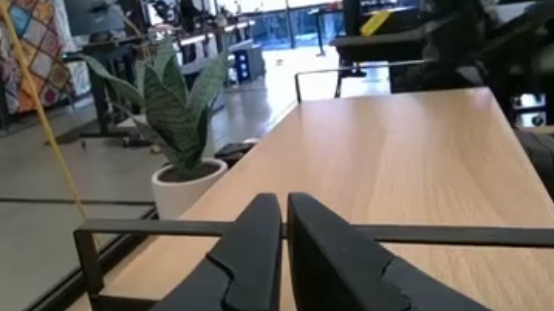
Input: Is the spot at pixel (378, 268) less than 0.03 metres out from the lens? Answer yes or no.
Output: no
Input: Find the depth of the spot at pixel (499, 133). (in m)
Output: 0.392 metres
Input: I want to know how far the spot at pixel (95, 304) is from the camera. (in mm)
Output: 220 millimetres
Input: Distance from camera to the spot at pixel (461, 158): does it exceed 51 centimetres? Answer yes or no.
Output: no
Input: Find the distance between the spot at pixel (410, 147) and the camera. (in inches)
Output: 15.4 inches
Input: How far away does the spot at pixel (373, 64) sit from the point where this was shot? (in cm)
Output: 127.0 centimetres
